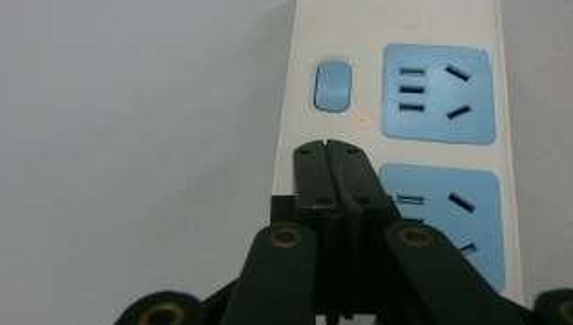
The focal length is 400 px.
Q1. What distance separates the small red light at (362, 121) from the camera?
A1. ~12.3cm

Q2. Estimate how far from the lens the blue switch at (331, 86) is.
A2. ~12.8cm

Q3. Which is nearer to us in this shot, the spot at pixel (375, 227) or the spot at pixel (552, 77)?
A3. the spot at pixel (375, 227)

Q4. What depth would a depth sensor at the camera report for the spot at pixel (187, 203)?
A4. ~15.0cm

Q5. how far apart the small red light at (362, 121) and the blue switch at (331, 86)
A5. ~1.6cm

